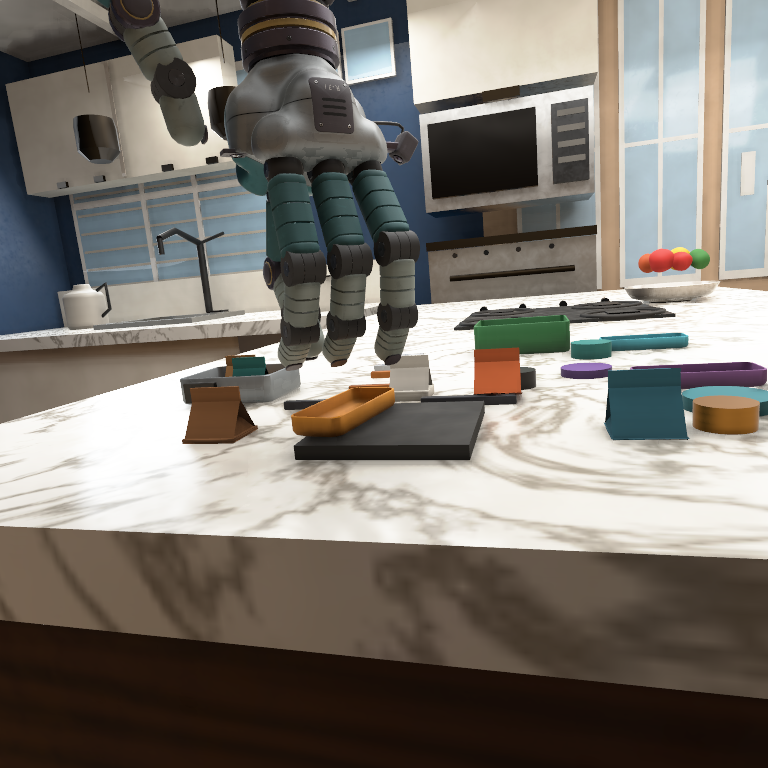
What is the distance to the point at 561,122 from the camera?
294.1cm

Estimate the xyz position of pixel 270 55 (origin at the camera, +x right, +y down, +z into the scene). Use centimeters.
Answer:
(-9.2, -26.6, 44.0)

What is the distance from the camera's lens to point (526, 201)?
3142mm

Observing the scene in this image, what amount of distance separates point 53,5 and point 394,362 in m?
4.402

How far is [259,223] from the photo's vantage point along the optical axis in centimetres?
397.3

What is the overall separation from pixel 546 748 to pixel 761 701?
0.414 feet

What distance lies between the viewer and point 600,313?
138.2cm

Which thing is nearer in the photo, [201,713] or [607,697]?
[607,697]

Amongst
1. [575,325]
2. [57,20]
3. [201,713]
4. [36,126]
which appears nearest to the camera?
[201,713]

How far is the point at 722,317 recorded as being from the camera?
44.70 inches

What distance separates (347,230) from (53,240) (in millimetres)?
4896

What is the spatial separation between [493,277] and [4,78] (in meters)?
3.942

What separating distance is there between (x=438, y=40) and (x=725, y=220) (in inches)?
79.11

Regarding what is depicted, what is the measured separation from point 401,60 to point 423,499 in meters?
3.880

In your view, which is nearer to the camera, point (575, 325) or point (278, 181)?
point (278, 181)

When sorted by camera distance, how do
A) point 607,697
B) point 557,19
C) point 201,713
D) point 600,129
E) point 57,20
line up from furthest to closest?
1. point 57,20
2. point 600,129
3. point 557,19
4. point 201,713
5. point 607,697

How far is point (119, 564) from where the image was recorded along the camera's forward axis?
1.099 ft

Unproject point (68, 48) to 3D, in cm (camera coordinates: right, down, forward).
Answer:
(-236.9, -252.0, 407.5)

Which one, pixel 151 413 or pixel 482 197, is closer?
pixel 151 413

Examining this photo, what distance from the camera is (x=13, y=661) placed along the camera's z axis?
45.2 centimetres

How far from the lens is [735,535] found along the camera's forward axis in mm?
261

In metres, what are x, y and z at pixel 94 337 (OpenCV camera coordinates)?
(-1.600, -0.257, 3.000)

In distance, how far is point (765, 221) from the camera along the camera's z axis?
3.199m
